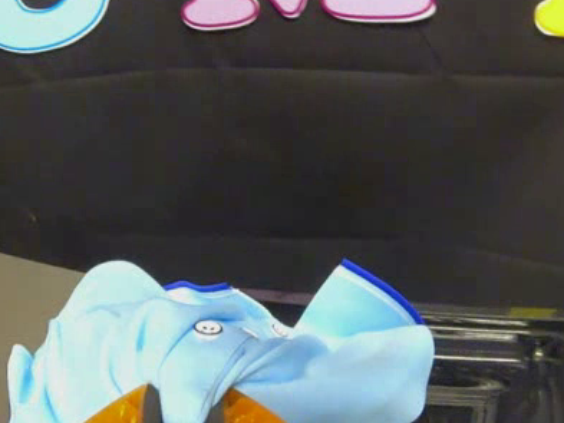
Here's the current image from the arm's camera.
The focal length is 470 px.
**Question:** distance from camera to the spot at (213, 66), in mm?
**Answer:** about 678 mm

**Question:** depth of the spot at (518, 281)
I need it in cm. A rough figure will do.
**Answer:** about 82 cm

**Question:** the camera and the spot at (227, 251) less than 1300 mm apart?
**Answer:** yes

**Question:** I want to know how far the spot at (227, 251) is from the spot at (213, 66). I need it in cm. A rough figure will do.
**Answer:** about 40 cm

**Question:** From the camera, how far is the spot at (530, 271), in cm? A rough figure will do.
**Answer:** about 80 cm

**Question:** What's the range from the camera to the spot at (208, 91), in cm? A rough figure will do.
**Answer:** about 71 cm

